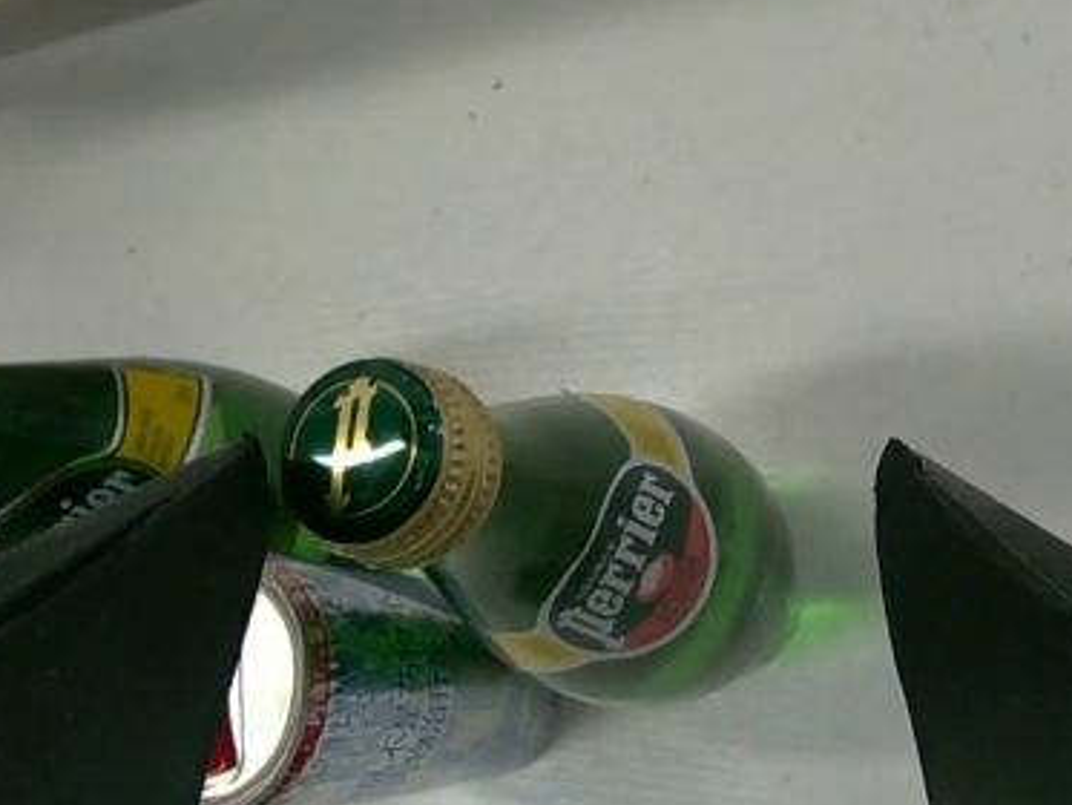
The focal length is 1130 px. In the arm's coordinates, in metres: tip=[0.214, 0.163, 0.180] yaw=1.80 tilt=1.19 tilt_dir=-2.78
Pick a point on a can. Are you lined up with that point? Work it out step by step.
Can: at (354, 677)
Going straight down, the gripper lands at: (691, 535)
Gap right in the picture: about -0.064 m
Gap up in the picture: about -0.025 m
Picture right, in the arm's axes = (cos(yaw), sin(yaw)) = (cos(1.80), sin(1.80)) = (-0.227, 0.974)
Picture up, in the arm's axes = (-sin(yaw), cos(yaw)) = (-0.974, -0.227)
Move = gap right * picture right + gap up * picture up = -0.064 * (-0.227, 0.974) + (-0.025) * (-0.974, -0.227) = (0.039, -0.057) m
Goal = tip + move = (0.214, 0.163) + (0.039, -0.057) = (0.253, 0.106) m
Distance to move = sqrt(0.039^2 + (-0.057)^2) = 0.069 m
Lined up (within 0.02 m)? 0.069 >= 0.02, so no
